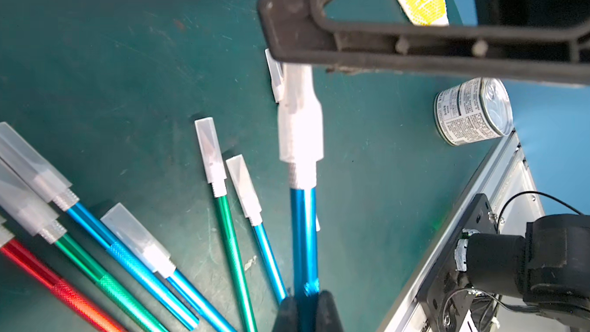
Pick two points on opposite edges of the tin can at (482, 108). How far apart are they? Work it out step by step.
Real span ≈ 9.0 cm
Edges: (435, 118), (509, 103)
Span in pixels = sqrt((509 - 435)^2 + (118 - 103)^2) = 76 px
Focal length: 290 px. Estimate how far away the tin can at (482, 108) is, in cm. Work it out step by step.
Distance from the camera = focal length * real span / span in pixels = 290 * 9.0 / 76 = 34.3 cm
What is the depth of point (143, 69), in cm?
18.0
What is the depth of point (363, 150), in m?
0.285
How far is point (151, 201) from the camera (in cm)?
17.1
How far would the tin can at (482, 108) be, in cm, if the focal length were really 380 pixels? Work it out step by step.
Distance from the camera = focal length * real span / span in pixels = 380 * 9.0 / 76 = 45.0 cm
